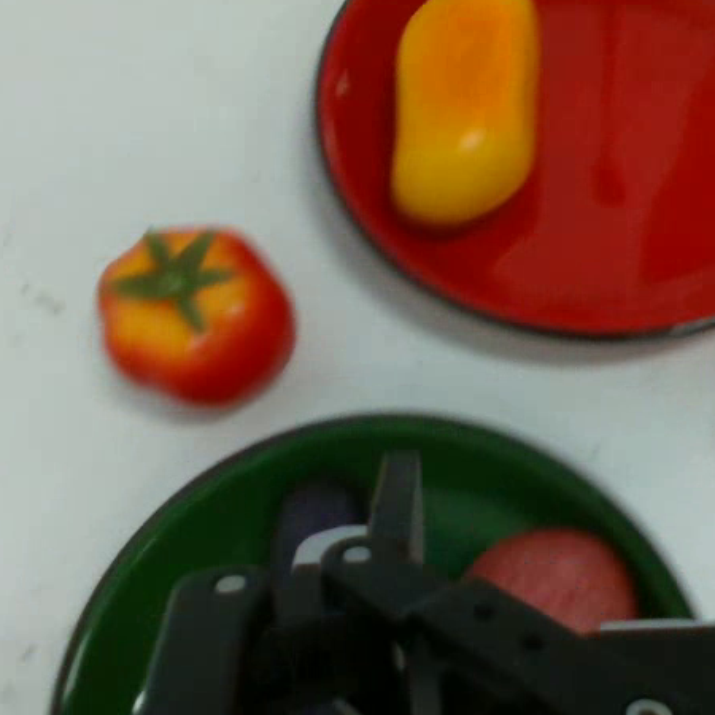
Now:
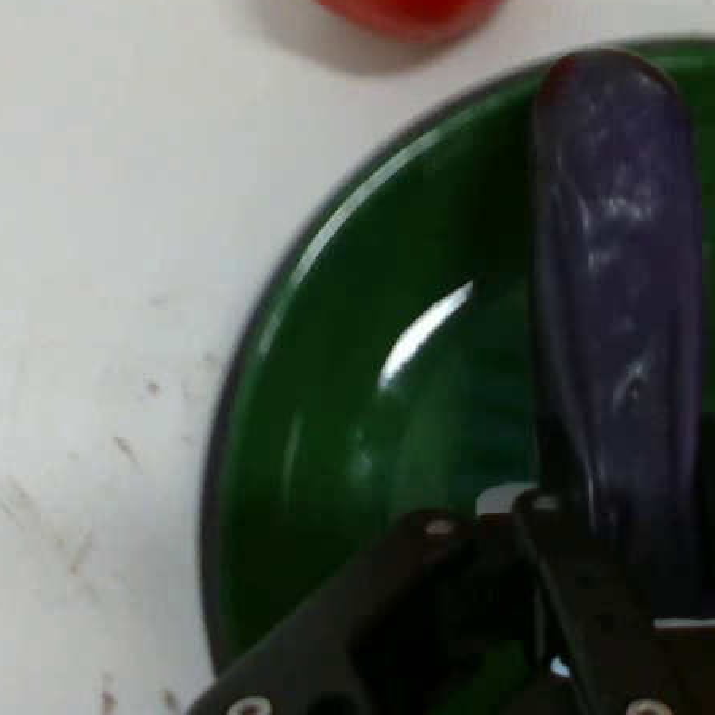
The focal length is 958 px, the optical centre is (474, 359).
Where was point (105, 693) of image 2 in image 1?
out of view
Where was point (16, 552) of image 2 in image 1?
out of view
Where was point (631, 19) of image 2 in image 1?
[366, 378]
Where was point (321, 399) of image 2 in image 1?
[130, 671]
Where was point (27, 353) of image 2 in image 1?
out of view
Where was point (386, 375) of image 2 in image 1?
hidden
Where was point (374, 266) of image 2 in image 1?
[168, 573]
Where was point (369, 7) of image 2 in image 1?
[169, 396]
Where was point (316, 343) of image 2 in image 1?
[125, 632]
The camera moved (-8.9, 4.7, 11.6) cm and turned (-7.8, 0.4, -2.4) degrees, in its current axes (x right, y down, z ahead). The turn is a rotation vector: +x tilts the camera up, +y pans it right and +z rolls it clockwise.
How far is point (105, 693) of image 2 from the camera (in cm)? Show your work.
Match in image 1: out of view, so can't triangulate
Estimated depth ≈ 22.8 cm
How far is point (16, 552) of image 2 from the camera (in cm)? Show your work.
Match in image 1: out of view, so can't triangulate
Estimated depth ≈ 23.6 cm
